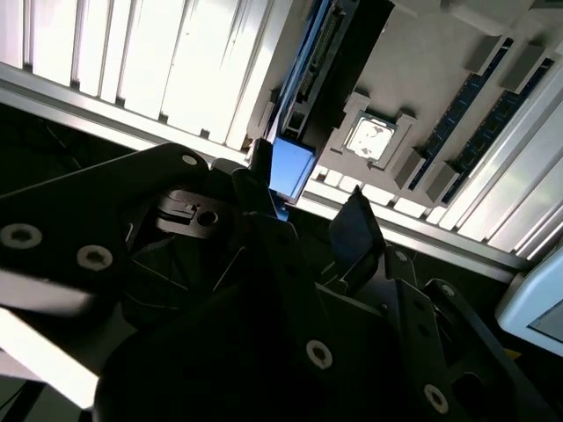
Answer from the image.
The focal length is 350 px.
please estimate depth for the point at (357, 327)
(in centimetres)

Its depth is about 8.4cm.

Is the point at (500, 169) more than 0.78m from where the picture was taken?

no

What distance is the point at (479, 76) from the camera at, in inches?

Looks like 10.9in.

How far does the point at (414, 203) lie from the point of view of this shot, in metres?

Depth: 0.359m.

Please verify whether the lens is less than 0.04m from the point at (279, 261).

no

